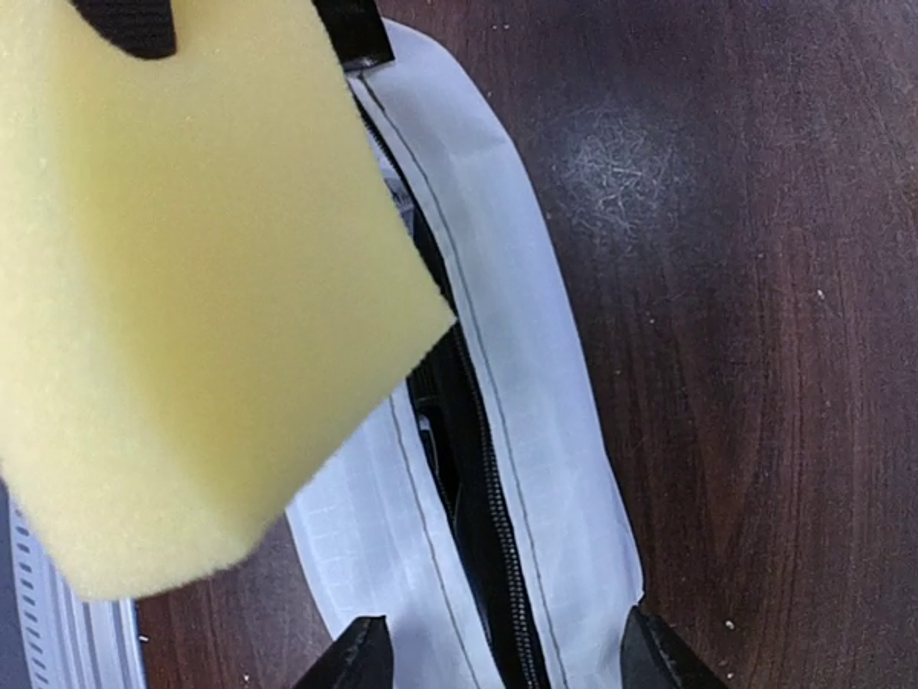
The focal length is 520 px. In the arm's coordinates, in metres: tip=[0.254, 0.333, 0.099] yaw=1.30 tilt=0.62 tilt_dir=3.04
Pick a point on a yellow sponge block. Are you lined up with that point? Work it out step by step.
Yellow sponge block: pixel (219, 294)
Spot straight below the gripper: (507, 635)
Gap right in the image ≈ -0.016 m
Gap up in the image ≈ 0.050 m
Image right, in the arm's axes = (cos(yaw), sin(yaw)) = (cos(1.30), sin(1.30)) = (0.267, 0.964)
Image up, in the arm's axes = (-sin(yaw), cos(yaw)) = (-0.964, 0.267)
Move = gap right × image right + gap up × image up = -0.016 × (0.267, 0.964) + 0.050 × (-0.964, 0.267) = (-0.052, -0.002) m
Goal = tip + move = (0.254, 0.333) + (-0.052, -0.002) = (0.202, 0.331) m
Length of the move = √((-0.052)² + (-0.002)²) = 0.052 m
Lined up (within 0.02 m)? 0.052 ≥ 0.02, so no
